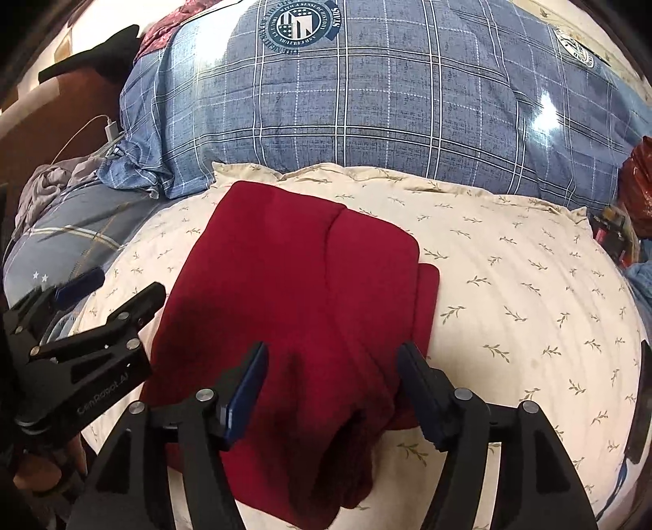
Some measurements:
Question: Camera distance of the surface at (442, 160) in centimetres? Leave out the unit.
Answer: 33.3

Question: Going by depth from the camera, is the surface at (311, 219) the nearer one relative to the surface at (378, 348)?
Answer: No.

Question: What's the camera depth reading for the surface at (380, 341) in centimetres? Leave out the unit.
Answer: 15.7

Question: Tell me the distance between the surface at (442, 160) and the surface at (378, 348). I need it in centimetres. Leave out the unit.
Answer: 32.4

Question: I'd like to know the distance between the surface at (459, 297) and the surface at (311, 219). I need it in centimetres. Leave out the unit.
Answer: 15.1

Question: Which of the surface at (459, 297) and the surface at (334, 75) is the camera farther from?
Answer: surface at (334, 75)

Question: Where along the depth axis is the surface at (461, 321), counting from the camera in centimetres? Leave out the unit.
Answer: 19.2

